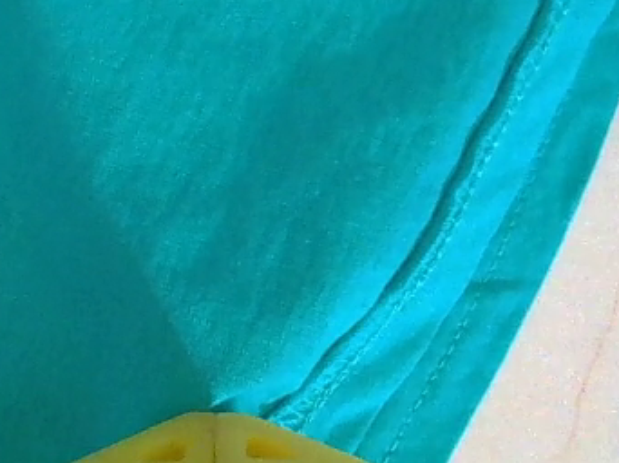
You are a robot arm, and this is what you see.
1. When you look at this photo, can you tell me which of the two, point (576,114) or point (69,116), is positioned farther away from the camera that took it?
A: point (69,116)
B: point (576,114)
B
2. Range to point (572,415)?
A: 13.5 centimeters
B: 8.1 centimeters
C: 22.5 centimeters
A
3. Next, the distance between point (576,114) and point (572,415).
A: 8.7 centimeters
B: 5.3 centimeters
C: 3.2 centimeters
B
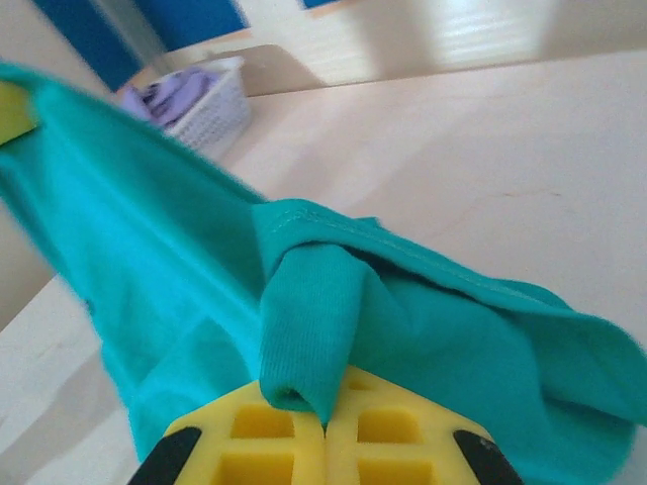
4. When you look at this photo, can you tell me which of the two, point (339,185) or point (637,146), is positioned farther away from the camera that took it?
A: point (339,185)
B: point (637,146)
A
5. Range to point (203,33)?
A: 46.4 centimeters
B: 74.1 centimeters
B
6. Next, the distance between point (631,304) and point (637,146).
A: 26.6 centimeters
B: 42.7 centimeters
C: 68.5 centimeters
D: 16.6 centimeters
D
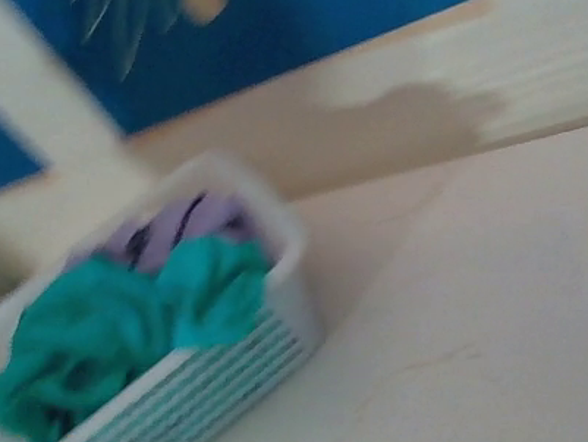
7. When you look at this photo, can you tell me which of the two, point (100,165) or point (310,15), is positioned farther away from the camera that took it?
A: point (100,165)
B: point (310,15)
A
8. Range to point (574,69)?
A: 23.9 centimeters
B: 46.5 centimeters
B
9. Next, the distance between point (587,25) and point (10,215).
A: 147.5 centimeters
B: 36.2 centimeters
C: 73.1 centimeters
C
